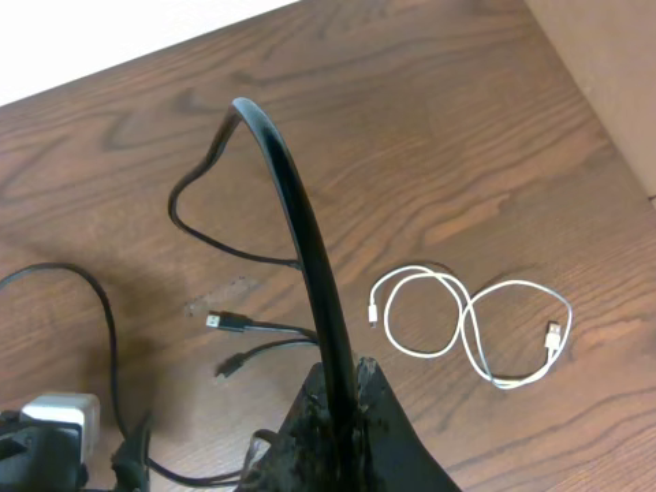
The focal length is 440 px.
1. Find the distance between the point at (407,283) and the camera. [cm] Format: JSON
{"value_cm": 48.8}
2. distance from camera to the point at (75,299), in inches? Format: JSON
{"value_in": 18.5}
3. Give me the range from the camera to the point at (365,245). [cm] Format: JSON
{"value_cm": 49.6}
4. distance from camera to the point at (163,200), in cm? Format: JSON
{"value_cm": 49.7}
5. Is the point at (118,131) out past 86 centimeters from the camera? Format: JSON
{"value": false}
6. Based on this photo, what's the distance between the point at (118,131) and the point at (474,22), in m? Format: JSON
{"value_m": 0.465}
